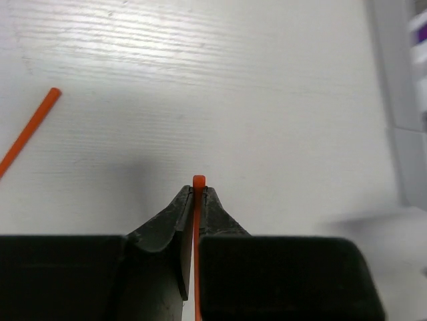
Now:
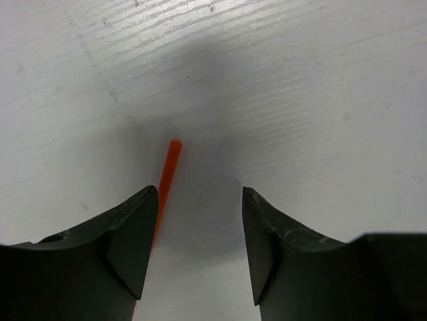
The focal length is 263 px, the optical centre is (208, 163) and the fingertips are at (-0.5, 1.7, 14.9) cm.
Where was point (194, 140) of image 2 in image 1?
[72, 95]
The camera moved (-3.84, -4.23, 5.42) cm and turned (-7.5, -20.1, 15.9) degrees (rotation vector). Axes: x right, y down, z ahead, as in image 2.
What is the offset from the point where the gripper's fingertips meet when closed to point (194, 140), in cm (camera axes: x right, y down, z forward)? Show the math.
In image 1: (72, 95)
Lens distortion: small
With the camera's turn undone = (72, 95) rotated by (7.5, 20.1, -15.9) degrees = (155, 92)
Disparity in y = 92 - 140 = -48 px
Pixels from centre = 92 - 163 = -71 px
Depth = (focal length * move down - pixels from centre * move ahead) / disparity = (263 * (-4.23) - (-71) * 5.42) / (-48) = (-1112.49 - (-384.82)) / (-48) = -727.67 / (-48) = 15.2 cm
Right of the camera = (x - centre x) * depth / focal length = (194 - 208) * 15.2 / 263 = -0.8 cm
Down from the camera = (y - centre y) * depth / focal length = (140 - 163) * 15.2 / 263 = -1.3 cm
From the fingertips = (right, down, depth) - fingertips = (-0.8, -1.3, 15.2) - (-0.5, 1.7, 14.9) = (-0.3, -3.0, 0.3) cm
Between the fingers? no
